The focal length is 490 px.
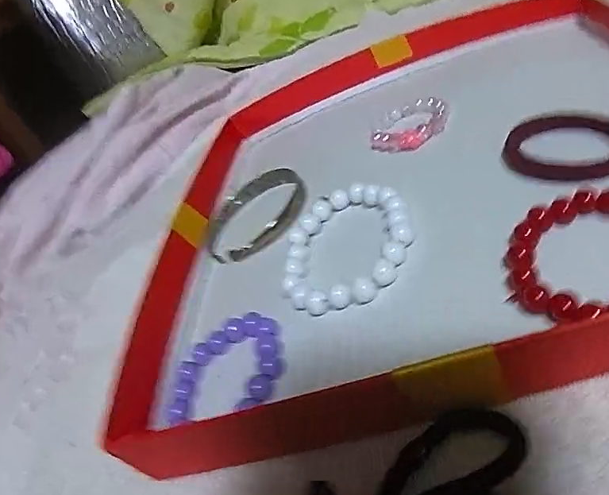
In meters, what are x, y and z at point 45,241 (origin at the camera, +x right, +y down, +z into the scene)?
(-0.335, -0.027, 0.571)

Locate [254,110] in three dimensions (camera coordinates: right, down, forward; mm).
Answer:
(-39, -102, 351)

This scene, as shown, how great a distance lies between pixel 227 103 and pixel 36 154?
56.0 cm

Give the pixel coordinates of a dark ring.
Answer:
(569, 147)

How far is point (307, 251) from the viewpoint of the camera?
0.691 feet

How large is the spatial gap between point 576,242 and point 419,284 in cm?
5.7

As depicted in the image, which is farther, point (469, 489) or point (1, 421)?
point (1, 421)

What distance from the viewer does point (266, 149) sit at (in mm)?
332

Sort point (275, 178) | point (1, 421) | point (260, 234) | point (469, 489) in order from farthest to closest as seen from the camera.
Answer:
point (1, 421) > point (275, 178) > point (260, 234) > point (469, 489)

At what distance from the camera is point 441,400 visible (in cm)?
12.0

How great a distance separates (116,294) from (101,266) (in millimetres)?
70

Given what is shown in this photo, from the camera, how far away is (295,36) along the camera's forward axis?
0.62 m

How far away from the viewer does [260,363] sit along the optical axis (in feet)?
0.57

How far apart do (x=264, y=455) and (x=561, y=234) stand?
0.12 metres

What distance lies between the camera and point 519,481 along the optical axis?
0.341ft

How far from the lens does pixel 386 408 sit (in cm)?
12.5

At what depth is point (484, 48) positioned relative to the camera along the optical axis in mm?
295

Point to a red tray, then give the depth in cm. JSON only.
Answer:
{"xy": [585, 354], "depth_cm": 10.4}

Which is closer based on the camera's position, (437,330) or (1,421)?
(437,330)
